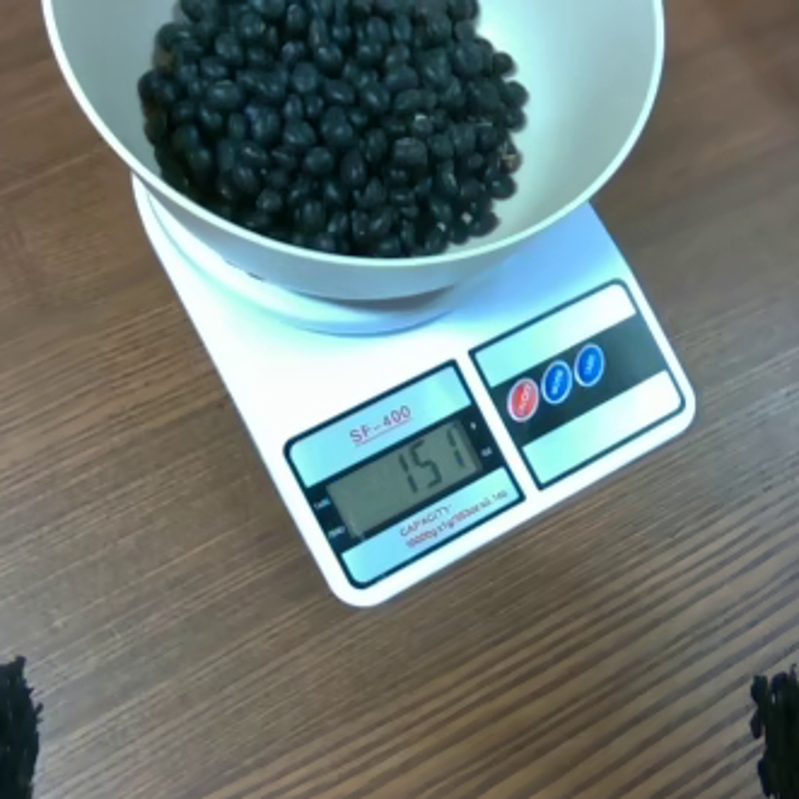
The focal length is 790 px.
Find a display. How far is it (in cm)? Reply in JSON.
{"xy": [423, 469], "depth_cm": 26.9}
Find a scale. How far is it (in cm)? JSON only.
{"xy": [445, 406], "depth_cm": 27.3}
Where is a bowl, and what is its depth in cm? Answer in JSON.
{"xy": [585, 47], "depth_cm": 25.1}
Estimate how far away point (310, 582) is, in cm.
27.4
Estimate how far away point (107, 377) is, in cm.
27.8
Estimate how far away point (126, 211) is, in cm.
29.2
